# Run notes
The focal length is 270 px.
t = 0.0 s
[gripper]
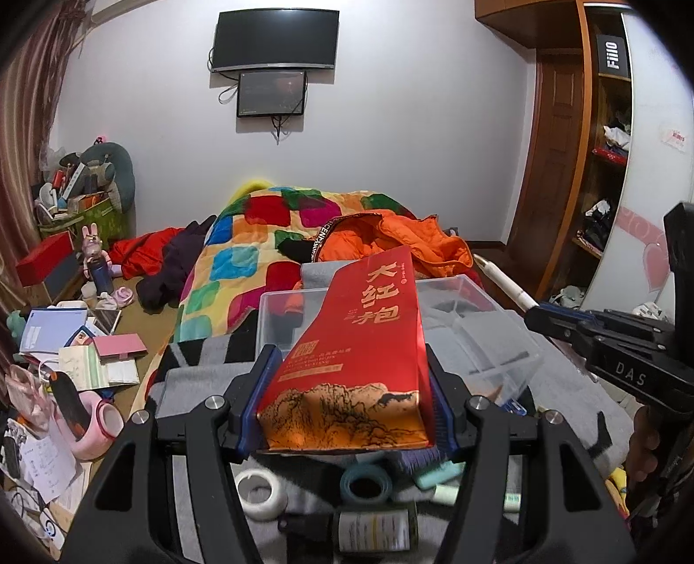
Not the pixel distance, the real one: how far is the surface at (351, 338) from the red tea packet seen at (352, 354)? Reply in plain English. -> The Euclidean distance from the surface at (351, 338) to the red tea packet seen at (352, 354) measures 1.1 centimeters.
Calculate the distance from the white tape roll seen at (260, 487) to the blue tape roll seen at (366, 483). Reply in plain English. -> The real-world distance between the white tape roll seen at (260, 487) and the blue tape roll seen at (366, 483) is approximately 8.4 centimeters.
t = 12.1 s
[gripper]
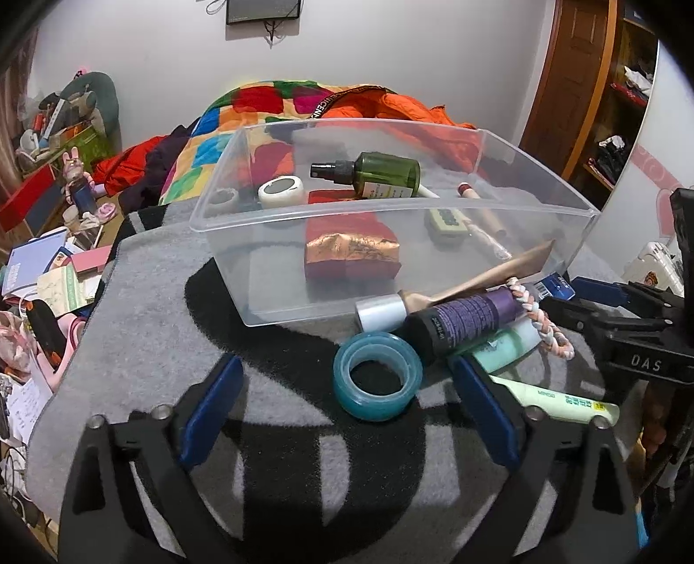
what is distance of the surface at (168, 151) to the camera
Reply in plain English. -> The distance between the lens and the surface at (168, 151) is 63.6 centimeters.
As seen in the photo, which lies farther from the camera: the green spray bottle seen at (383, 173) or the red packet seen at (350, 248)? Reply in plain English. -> As for the green spray bottle seen at (383, 173) and the red packet seen at (350, 248), the farther away is the green spray bottle.
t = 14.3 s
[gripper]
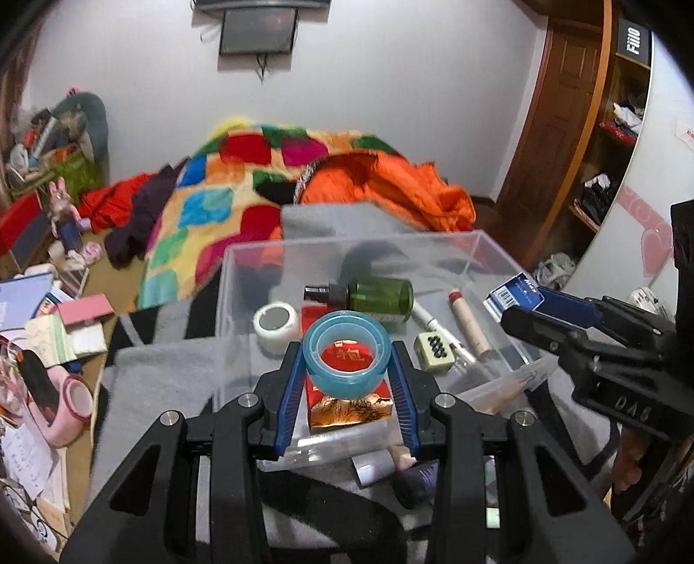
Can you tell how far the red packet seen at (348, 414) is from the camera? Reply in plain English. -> From where the picture was taken, the red packet seen at (348, 414) is about 15.6 centimeters away.
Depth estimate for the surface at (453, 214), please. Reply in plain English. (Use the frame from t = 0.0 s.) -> The range from the camera to the surface at (453, 214) is 206.6 centimeters.
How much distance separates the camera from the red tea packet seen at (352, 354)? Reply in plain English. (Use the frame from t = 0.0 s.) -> Looking through the camera, the red tea packet seen at (352, 354) is about 9.4 centimeters away.
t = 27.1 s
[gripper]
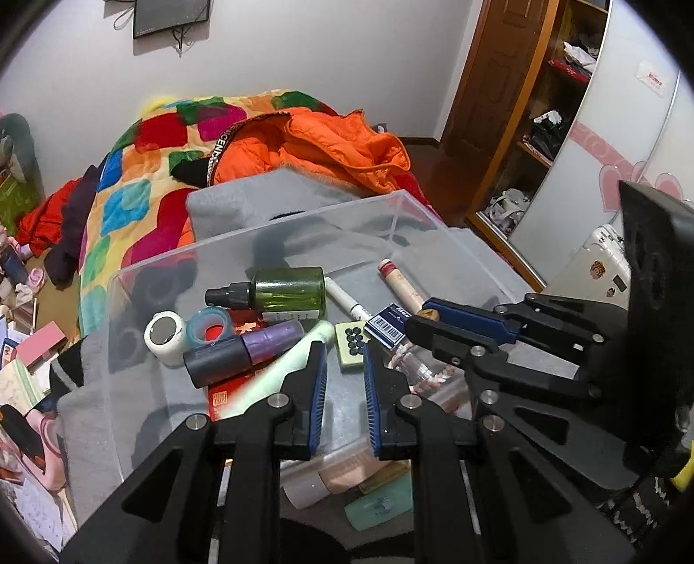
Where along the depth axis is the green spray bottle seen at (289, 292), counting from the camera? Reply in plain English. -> From the lens, the green spray bottle seen at (289, 292) is about 19.2 centimeters away.
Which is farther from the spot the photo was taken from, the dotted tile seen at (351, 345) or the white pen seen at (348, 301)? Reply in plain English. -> Between the dotted tile seen at (351, 345) and the white pen seen at (348, 301), the greater distance from the camera belongs to the white pen.
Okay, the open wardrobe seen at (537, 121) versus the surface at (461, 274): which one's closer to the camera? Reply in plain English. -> Checking the open wardrobe seen at (537, 121) against the surface at (461, 274), the one with less depth is the surface at (461, 274).
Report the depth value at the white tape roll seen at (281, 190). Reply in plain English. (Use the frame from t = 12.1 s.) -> From where the picture was taken, the white tape roll seen at (281, 190) is about 21.3 centimeters away.
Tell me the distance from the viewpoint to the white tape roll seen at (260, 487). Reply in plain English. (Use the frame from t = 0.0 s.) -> The white tape roll seen at (260, 487) appears at a camera distance of 16.0 centimeters.
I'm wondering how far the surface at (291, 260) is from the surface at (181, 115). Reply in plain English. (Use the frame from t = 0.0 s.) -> The Euclidean distance from the surface at (181, 115) to the surface at (291, 260) measures 139.3 centimeters.
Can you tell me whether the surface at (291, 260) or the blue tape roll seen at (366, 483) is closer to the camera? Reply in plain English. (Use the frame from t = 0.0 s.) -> Measured from the camera, the closer of the surface at (291, 260) and the blue tape roll seen at (366, 483) is the blue tape roll seen at (366, 483).
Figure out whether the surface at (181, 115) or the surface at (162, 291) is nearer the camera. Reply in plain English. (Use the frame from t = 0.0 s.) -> For the surface at (162, 291) versus the surface at (181, 115), closer to the camera is the surface at (162, 291).
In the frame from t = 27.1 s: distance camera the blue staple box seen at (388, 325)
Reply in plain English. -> The depth at the blue staple box seen at (388, 325) is 20.2 centimeters.
